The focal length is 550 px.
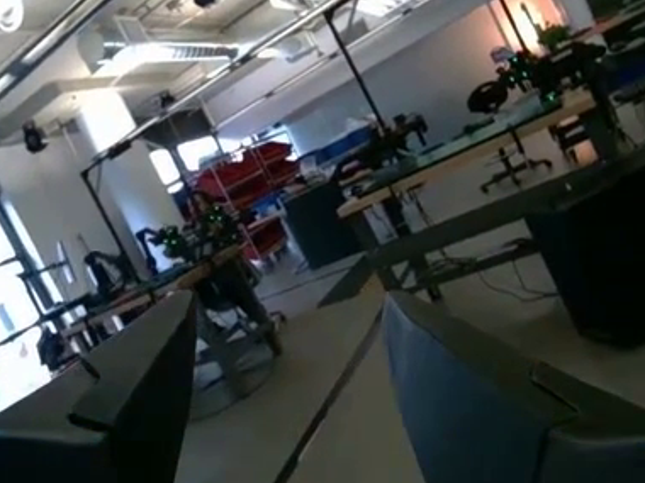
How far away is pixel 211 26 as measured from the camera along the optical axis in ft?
19.680

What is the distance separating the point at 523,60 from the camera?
2797mm

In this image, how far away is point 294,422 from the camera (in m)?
2.695

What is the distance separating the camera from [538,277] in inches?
125.13

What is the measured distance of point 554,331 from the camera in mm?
2571

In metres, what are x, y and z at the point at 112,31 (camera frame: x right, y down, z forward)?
(-1.884, -1.894, 4.732)

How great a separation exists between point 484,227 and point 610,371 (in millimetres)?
817

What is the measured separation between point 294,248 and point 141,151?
6.764ft

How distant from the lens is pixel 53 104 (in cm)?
553.4

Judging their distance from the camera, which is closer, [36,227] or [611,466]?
[611,466]

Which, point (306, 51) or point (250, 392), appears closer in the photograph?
point (250, 392)

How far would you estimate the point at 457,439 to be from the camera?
3.26 inches

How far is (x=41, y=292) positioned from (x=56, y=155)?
1457 mm

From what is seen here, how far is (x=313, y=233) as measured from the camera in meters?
4.792

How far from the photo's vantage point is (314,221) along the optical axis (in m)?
4.773

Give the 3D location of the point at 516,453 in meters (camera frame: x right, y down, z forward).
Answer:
(0.023, 0.025, 0.069)

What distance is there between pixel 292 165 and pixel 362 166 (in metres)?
1.538

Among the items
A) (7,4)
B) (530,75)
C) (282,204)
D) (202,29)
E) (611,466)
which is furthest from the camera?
(202,29)

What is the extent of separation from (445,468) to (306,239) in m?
4.724

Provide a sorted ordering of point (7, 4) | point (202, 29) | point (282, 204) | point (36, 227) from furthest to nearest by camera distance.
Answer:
point (202, 29) → point (36, 227) → point (282, 204) → point (7, 4)

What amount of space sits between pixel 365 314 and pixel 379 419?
4.606ft

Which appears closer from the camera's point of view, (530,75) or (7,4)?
(530,75)

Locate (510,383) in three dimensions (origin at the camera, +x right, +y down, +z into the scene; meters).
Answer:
(0.023, 0.018, 0.074)
